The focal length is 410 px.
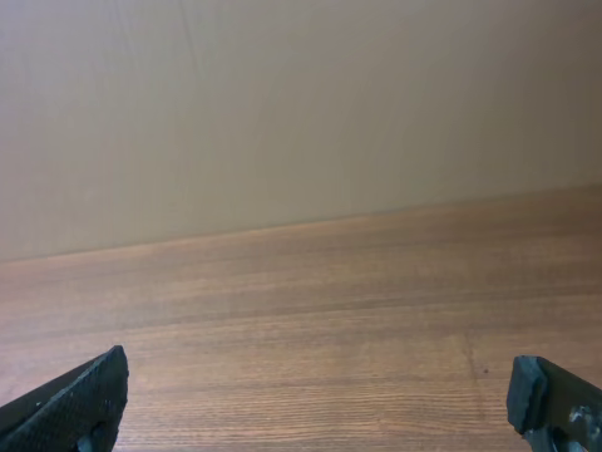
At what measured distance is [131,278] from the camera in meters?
0.60

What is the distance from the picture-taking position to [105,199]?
0.68 meters

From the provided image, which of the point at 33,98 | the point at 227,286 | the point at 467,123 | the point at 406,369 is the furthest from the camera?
the point at 33,98

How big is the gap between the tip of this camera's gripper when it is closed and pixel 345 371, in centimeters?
27.1

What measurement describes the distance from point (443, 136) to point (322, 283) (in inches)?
11.18

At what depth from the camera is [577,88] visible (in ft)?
1.74

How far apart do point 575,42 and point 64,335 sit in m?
0.74

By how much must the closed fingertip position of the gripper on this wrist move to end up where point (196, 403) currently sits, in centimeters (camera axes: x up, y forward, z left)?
(-11.7, 25.6, 9.4)

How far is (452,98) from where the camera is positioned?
0.55 m

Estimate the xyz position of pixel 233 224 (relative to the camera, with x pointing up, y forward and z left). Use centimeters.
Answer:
(0.3, 67.7, 10.9)

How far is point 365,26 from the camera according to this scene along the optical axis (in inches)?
20.78

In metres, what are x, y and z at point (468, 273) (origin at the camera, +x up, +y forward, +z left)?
(-0.052, 0.440, -0.186)

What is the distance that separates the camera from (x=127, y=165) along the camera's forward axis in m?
0.65

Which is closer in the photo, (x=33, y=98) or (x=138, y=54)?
(x=138, y=54)

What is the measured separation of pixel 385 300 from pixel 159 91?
0.43 metres

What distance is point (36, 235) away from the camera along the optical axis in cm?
72.9

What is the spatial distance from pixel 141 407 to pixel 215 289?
0.18 m

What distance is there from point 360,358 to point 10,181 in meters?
0.65

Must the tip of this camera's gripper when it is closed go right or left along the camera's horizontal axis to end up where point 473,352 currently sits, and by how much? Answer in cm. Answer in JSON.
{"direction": "right", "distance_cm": 14.2}

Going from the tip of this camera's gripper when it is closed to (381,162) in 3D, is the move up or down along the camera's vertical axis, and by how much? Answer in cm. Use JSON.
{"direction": "up", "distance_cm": 12.9}

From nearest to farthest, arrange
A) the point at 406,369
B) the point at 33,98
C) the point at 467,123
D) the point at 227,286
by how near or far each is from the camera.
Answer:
the point at 406,369 < the point at 227,286 < the point at 467,123 < the point at 33,98

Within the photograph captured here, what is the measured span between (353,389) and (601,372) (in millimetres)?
189

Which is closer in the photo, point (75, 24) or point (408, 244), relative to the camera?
point (408, 244)

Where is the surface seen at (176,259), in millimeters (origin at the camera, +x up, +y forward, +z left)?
(-50, 624, 187)

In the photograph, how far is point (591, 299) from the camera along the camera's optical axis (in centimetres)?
36.5

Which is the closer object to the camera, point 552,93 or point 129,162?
point 552,93

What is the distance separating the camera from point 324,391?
33.4 cm
